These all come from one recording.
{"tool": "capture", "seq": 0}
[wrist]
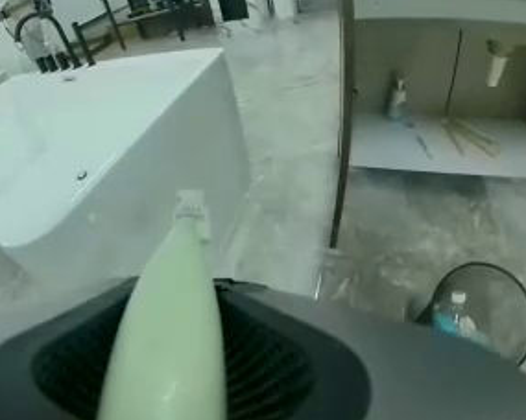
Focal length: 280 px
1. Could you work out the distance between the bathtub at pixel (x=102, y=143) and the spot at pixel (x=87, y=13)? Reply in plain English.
Approximately 4.411 m.
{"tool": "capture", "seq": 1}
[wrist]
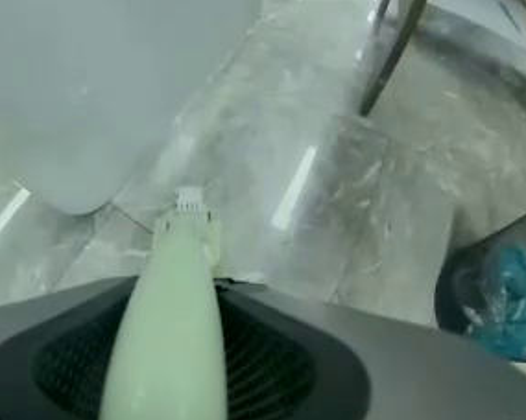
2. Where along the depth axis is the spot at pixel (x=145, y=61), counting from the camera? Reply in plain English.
The spot at pixel (x=145, y=61) sits about 0.366 m away.
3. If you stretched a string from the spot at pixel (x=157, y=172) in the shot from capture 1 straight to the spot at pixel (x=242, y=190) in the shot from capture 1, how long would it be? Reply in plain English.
0.169 m
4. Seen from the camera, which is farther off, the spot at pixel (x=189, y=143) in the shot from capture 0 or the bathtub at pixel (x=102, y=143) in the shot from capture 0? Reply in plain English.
Farther: the bathtub at pixel (x=102, y=143) in the shot from capture 0
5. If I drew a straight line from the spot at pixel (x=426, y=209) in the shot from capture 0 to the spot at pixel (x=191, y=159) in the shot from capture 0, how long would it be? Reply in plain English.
It's about 0.832 m.
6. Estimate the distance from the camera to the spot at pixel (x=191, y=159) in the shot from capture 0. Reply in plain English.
The spot at pixel (x=191, y=159) in the shot from capture 0 sits about 0.664 m away.
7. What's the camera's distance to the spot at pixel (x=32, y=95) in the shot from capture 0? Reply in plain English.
The depth is 1.007 m.
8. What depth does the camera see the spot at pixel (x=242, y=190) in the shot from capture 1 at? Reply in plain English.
Roughly 0.521 m from the viewpoint.
